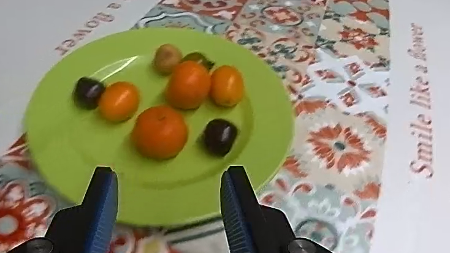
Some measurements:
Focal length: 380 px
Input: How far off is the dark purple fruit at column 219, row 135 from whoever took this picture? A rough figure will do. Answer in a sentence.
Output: Looking through the camera, the dark purple fruit at column 219, row 135 is about 28 cm away.
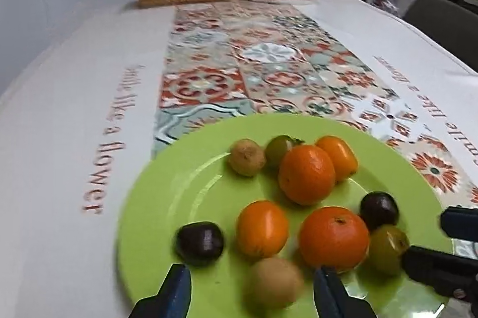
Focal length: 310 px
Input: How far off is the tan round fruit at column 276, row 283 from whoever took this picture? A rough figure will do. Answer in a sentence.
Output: Looking through the camera, the tan round fruit at column 276, row 283 is about 15 cm away.
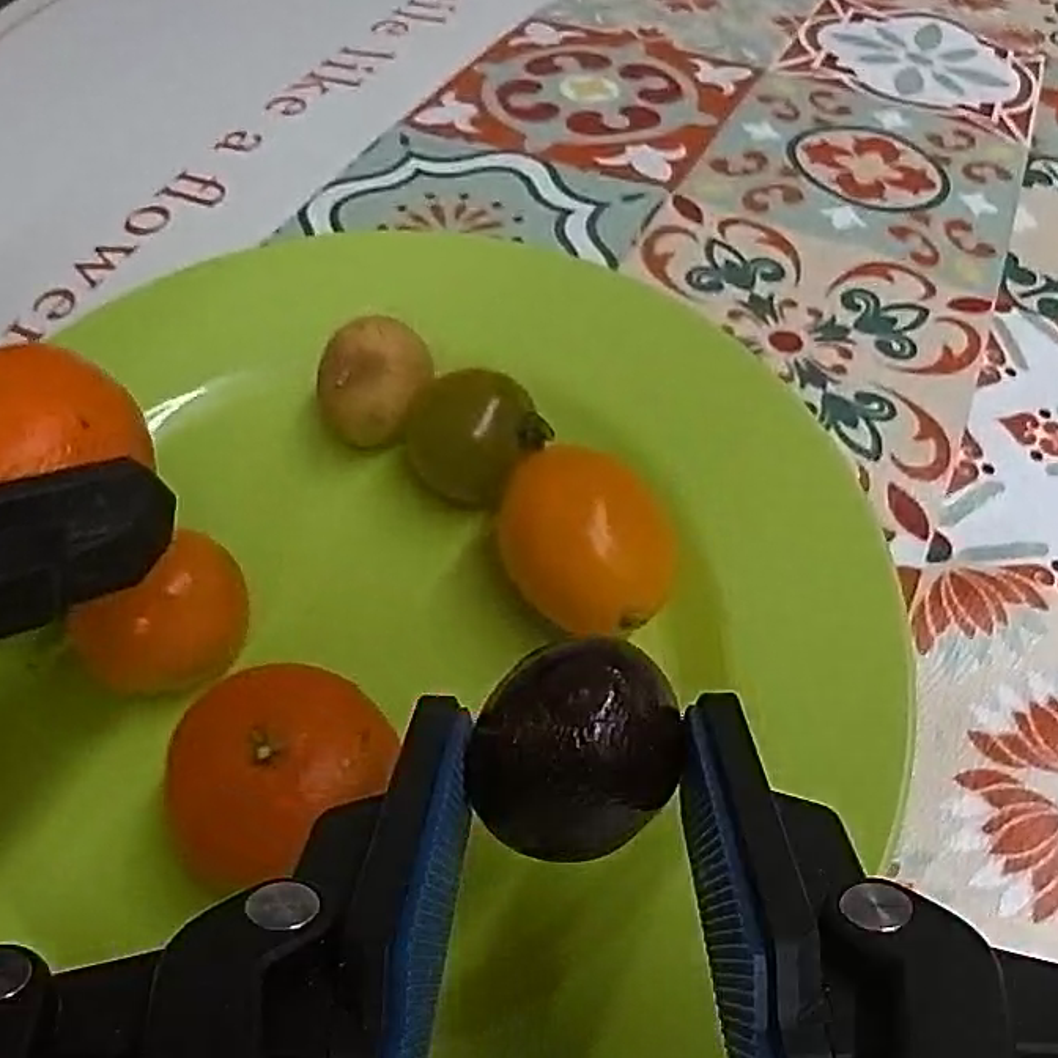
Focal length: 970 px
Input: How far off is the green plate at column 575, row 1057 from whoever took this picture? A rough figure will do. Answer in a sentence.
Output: Looking through the camera, the green plate at column 575, row 1057 is about 13 cm away.
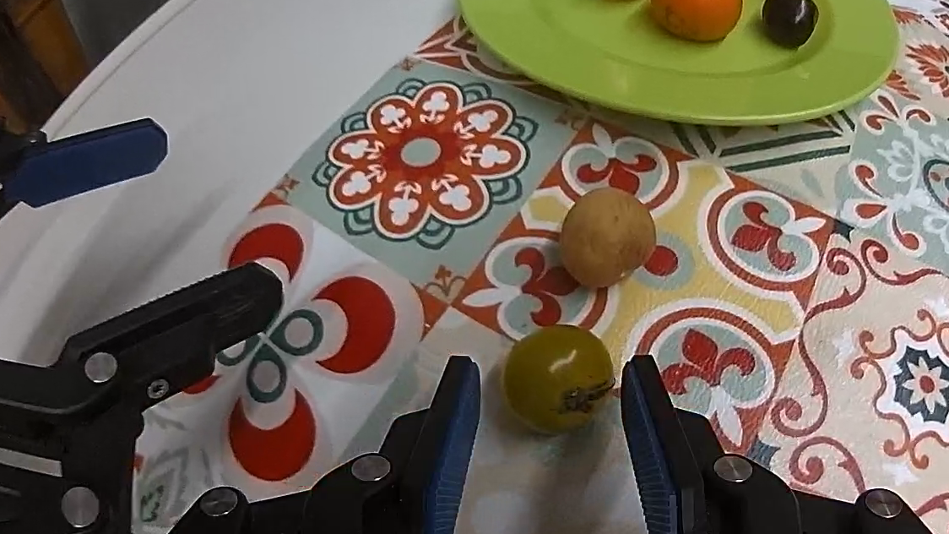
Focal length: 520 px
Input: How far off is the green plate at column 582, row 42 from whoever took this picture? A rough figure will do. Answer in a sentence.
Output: Looking through the camera, the green plate at column 582, row 42 is about 22 cm away.
